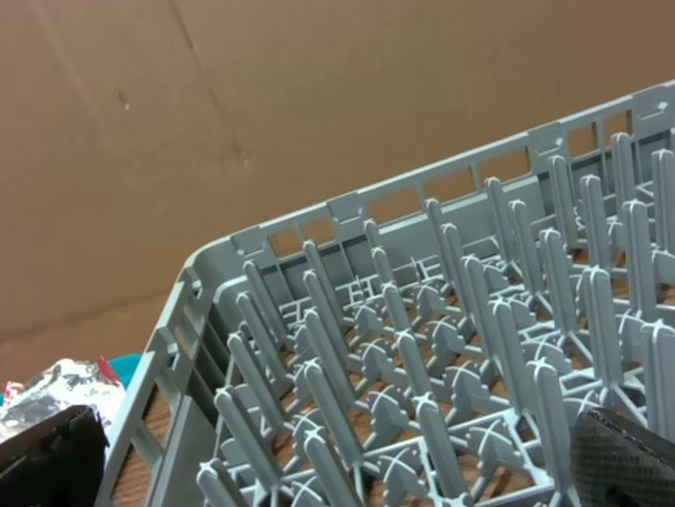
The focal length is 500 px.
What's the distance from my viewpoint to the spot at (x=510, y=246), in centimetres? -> 43.0 centimetres, roughly.
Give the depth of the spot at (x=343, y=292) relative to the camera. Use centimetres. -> Close to 46.7 centimetres.
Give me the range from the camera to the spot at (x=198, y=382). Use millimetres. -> About 364 millimetres from the camera.
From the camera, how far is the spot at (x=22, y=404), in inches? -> 16.9 inches or so.
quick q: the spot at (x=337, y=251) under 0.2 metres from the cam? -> No.
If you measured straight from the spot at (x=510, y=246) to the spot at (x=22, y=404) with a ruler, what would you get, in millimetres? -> Roughly 441 millimetres in a straight line.
